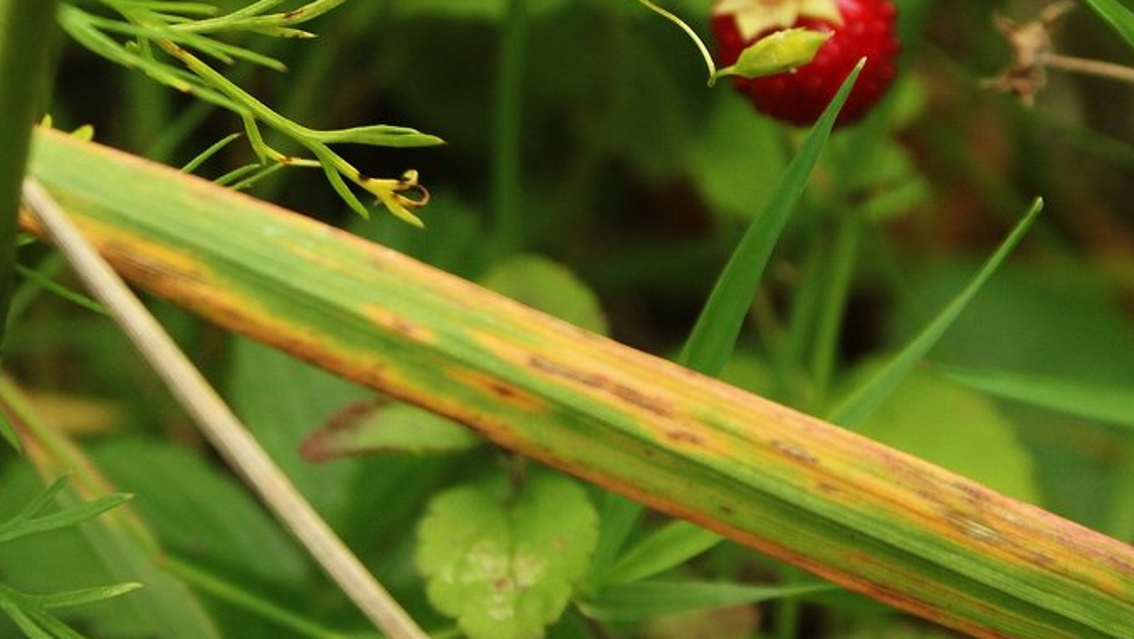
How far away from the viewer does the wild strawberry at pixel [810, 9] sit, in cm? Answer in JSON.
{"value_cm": 13.8}
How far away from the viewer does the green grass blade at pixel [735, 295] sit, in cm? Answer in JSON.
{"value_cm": 12.3}
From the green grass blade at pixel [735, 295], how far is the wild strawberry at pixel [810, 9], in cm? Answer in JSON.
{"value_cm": 2.3}
